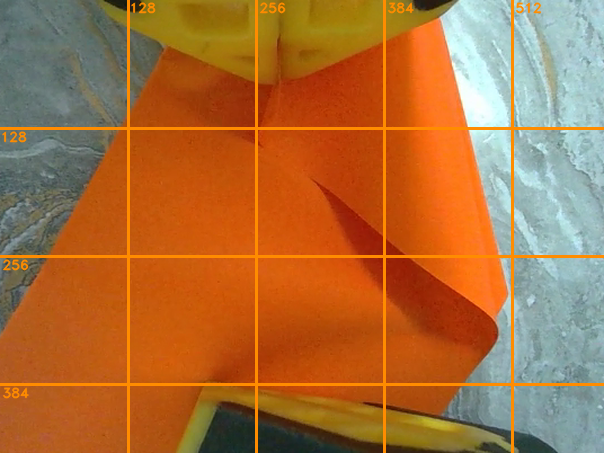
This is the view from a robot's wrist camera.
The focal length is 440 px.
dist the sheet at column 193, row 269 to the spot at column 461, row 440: 2.4 inches.
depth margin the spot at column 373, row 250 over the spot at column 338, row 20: 1.3 inches.
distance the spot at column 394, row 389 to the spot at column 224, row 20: 3.6 inches.
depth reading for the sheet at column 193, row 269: 3.8 inches.
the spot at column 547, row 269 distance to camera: 4.7 inches.
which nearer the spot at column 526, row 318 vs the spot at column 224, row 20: The spot at column 224, row 20.
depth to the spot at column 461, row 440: 2.5 inches.
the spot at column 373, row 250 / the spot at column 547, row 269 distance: 2.0 inches.
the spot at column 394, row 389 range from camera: 4.4 inches.
